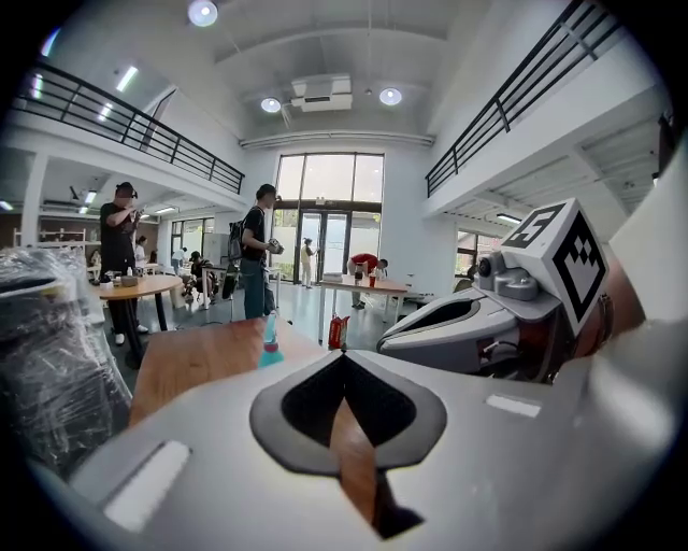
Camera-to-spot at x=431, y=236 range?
4.13 meters
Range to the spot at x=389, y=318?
2.77 meters
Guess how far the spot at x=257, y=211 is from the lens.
1.45 meters
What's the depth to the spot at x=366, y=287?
1.73 meters
